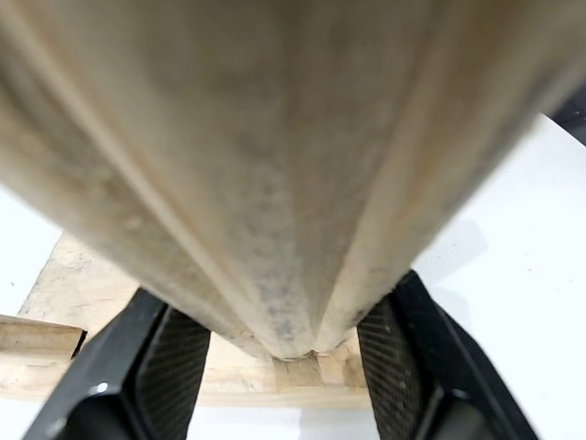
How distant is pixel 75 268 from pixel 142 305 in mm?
160

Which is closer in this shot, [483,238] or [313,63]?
[313,63]

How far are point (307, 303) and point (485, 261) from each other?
12.9 cm

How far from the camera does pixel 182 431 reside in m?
0.065

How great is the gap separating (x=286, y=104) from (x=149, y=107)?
0.049ft

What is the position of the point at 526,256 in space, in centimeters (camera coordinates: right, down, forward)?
(11.5, 1.8, 14.9)

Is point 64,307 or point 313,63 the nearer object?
point 313,63

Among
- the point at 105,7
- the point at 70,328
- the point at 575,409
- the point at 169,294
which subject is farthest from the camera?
the point at 70,328

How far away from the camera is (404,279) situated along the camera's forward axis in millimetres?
67

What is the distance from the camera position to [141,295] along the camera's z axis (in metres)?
0.065

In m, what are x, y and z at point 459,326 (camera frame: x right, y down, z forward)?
(0.033, 0.021, 0.060)

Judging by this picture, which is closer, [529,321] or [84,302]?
[529,321]

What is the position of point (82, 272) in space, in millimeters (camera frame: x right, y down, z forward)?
(-128, 32, 181)

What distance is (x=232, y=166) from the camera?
0.038m

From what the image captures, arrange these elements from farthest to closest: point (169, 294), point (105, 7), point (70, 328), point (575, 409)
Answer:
point (70, 328) > point (575, 409) > point (169, 294) > point (105, 7)

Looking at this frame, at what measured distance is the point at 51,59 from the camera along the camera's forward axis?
3.0cm

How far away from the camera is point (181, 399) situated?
0.065 metres

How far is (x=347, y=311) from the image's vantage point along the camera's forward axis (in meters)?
0.068

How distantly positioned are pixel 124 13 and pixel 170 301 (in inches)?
1.91

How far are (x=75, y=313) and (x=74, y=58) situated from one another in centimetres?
17.4

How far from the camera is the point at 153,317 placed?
60 mm

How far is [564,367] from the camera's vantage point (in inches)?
4.62
